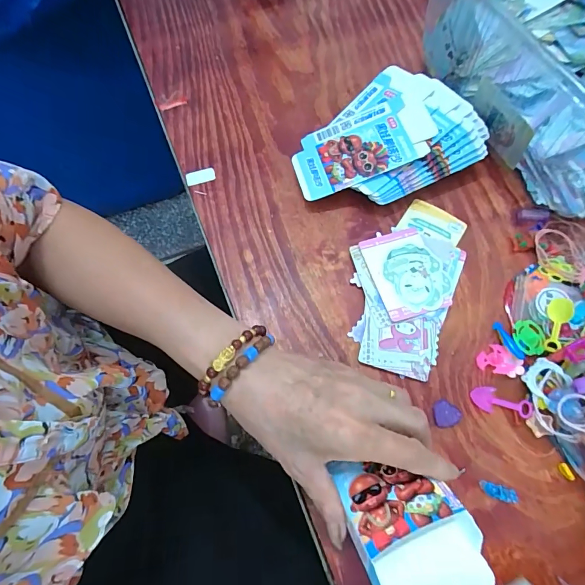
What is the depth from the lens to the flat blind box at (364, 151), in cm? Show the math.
Edge pixels: (295, 175), (431, 118)
True span parallel to the image plane ≈ 15.6 cm
Span in pixels = √((431 - 295)² + (175 - 118)²) = 147 px
Focal length ≈ 370 px
Depth = focal length × true span / span in pixels = 370 × 15.6 / 147 = 39.3 cm
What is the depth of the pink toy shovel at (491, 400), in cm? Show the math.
Edge pixels: (470, 392), (531, 415)
True span parallel to the image plane ≈ 5.7 cm
Span in pixels = √((531 - 470)² + (415 - 392)²) = 65 px
Depth = focal length × true span / span in pixels = 370 × 5.7 / 65 = 32.4 cm
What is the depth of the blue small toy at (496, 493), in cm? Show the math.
Edge pixels: (479, 485), (519, 498)
True span parallel to the image plane ≈ 3.3 cm
Span in pixels = √((519 - 479)² + (498 - 485)²) = 42 px
Depth = focal length × true span / span in pixels = 370 × 3.3 / 42 = 29.1 cm
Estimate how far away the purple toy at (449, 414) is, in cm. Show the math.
Edge pixels: (432, 414), (462, 414)
True span parallel to the image plane ≈ 2.5 cm
Span in pixels = 462 - 432 = 30 px
Depth = focal length × true span / span in pixels = 370 × 2.5 / 30 = 30.8 cm
